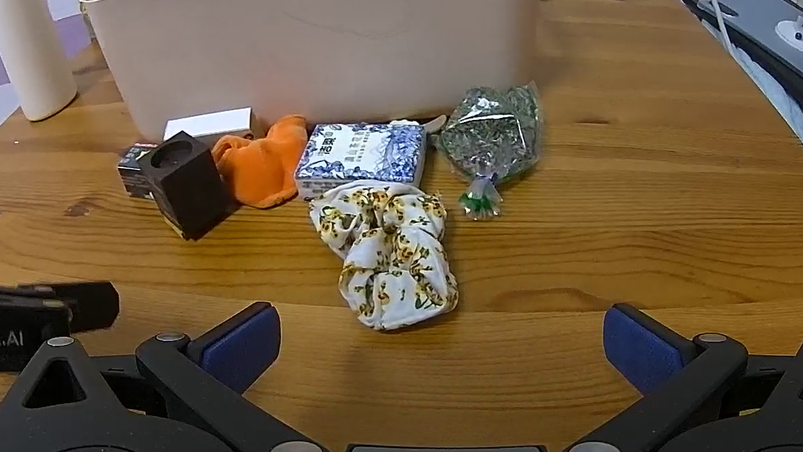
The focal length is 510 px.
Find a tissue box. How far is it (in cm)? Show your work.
Location: (341, 153)
Edge pixels: (299, 164), (425, 147)
Size in pixels = √((425 - 299)² + (164 - 147)²) = 127 px
True size ≈ 6.9 cm
Distance from the camera = focal length × true size / size in pixels = 510 × 6.9 / 127 = 27.7 cm
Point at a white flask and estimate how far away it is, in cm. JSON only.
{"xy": [28, 43], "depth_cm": 33.6}
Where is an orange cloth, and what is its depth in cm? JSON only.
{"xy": [257, 169], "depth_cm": 26.4}
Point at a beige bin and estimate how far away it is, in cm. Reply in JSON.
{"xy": [363, 9], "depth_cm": 25.9}
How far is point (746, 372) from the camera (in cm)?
7.9
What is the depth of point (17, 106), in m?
0.447
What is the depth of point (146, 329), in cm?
20.7
